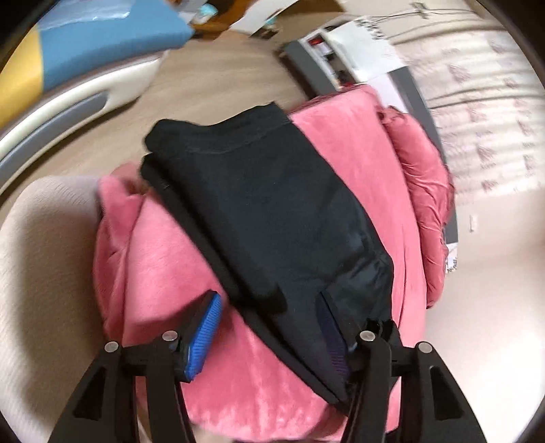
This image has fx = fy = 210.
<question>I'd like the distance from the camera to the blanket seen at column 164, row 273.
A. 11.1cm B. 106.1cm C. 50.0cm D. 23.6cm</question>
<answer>A</answer>
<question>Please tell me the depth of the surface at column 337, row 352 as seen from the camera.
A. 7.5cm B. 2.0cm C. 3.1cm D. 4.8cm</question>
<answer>A</answer>
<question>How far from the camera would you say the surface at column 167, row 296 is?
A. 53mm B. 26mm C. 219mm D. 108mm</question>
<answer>D</answer>
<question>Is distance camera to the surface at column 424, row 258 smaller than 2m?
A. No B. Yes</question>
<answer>B</answer>
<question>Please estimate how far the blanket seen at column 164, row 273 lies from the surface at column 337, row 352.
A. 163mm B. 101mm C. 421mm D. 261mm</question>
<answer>B</answer>
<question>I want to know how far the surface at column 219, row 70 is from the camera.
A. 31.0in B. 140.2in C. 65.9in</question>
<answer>A</answer>
